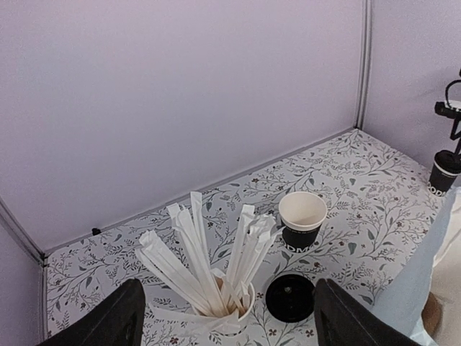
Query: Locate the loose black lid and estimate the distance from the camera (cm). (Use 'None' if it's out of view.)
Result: [290, 297], 38 centimeters
